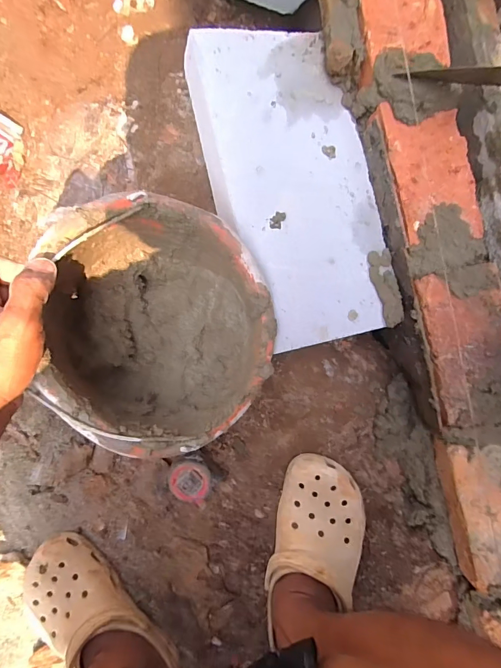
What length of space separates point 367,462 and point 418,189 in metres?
0.377

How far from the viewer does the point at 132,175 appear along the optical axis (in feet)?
1.844

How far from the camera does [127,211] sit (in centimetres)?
35.3

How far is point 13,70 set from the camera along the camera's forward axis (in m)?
0.563

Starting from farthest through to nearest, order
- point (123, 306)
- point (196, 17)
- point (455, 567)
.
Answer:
point (196, 17) > point (455, 567) > point (123, 306)

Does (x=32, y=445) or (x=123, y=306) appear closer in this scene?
(x=123, y=306)

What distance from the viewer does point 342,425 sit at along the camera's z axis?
0.541m

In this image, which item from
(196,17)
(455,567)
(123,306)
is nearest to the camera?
(123,306)

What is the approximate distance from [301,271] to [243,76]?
9.93 inches

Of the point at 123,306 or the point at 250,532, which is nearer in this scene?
the point at 123,306

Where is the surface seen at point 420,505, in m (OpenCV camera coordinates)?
(0.240, 0.242, 0.528)

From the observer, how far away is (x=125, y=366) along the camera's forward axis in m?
0.469

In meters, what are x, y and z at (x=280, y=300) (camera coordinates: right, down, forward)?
(0.038, -0.042, 0.467)

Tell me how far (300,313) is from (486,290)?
23.5cm

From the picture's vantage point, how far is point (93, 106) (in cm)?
56.4

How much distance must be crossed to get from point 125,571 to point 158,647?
102 mm

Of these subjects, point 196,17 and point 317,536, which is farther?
point 196,17

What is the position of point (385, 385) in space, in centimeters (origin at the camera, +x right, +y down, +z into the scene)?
(20.9, 8.0, 58.0)

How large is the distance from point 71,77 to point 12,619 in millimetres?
794

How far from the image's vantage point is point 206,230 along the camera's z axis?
41.2 cm

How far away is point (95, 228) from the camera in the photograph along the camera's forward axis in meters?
0.337

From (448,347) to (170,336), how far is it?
1.142 feet

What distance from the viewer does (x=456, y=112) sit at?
0.476 m
